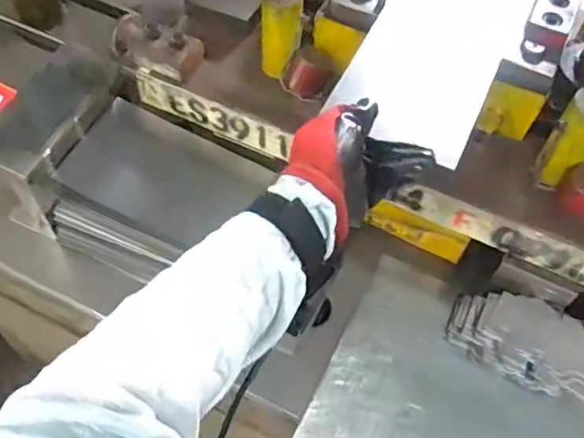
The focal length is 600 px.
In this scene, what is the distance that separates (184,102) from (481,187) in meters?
0.320

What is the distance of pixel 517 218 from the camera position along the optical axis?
56.1 cm

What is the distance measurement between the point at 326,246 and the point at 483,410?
0.971ft

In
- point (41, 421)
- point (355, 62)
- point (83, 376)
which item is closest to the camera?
point (41, 421)

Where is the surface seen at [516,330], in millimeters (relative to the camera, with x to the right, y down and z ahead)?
(222, 110, 594)

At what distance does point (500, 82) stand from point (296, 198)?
0.902 ft

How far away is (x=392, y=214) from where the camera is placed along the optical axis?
63.3cm

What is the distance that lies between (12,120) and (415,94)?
394 millimetres

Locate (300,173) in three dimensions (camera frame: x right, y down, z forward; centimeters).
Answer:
(0.6, -3.3, 42.2)

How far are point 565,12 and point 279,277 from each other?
0.402 meters

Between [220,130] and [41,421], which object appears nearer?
[41,421]

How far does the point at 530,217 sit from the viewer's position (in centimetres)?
56.1

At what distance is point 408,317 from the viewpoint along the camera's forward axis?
0.644m

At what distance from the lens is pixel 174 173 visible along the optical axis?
65.2 cm

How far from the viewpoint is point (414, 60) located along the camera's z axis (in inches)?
21.40

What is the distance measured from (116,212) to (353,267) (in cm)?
26.6

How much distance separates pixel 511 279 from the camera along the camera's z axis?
60.2 centimetres

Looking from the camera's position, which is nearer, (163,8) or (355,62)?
(355,62)

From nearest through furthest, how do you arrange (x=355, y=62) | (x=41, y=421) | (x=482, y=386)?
(x=41, y=421) < (x=355, y=62) < (x=482, y=386)

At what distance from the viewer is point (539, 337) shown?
591 millimetres

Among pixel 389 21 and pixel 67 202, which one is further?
pixel 67 202

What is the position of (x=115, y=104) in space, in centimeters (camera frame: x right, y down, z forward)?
(-19.2, -12.6, 64.8)

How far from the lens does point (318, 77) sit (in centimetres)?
59.6
